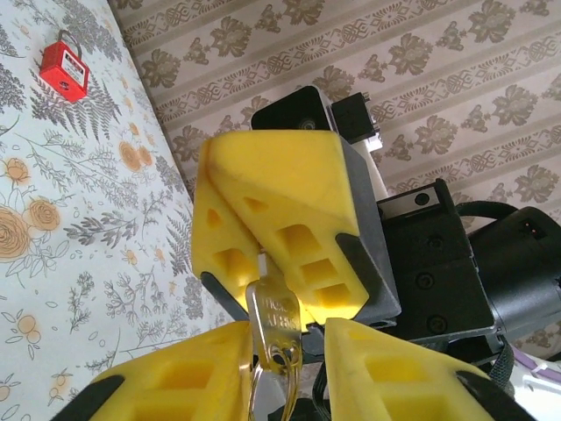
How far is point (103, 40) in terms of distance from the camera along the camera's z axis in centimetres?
47.4

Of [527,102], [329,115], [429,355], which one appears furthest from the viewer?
[527,102]

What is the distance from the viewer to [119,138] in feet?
1.391

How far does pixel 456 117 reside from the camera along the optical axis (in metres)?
0.576

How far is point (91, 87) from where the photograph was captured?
40.4cm

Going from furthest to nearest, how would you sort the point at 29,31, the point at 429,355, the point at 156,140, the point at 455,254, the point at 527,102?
the point at 527,102, the point at 156,140, the point at 29,31, the point at 455,254, the point at 429,355

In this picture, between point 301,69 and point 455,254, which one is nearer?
point 455,254

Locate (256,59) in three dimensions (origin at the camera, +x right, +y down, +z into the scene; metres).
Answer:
(-0.047, -0.260, 0.583)

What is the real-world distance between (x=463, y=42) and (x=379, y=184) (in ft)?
1.746

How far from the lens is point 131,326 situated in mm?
324

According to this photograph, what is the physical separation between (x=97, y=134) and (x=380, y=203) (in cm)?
35.2

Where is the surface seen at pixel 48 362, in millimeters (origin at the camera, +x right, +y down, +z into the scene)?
(-162, 104, 233)

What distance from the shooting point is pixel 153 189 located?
1.519ft

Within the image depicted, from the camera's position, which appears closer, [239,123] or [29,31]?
[29,31]

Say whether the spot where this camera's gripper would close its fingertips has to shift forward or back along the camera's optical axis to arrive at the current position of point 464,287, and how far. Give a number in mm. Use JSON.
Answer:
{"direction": "forward", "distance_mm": 19}

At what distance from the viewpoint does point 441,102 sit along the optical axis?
1.881ft

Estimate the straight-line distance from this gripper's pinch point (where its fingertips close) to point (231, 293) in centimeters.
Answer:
2.2

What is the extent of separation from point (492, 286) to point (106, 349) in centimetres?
29.1

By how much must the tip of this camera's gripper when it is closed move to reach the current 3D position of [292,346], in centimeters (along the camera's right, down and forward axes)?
(0.1, 0.2, -0.3)

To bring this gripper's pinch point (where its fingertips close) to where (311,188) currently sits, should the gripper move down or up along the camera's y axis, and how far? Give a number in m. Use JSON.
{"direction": "up", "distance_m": 0.040}

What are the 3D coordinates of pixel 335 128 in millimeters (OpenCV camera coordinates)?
(26, -41, 171)

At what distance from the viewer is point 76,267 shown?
286 millimetres

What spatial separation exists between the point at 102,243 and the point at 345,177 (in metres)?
0.308

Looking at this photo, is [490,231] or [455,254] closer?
[455,254]

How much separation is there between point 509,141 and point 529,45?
0.506ft

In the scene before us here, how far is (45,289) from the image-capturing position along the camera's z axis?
250mm

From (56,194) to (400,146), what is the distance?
0.506 m
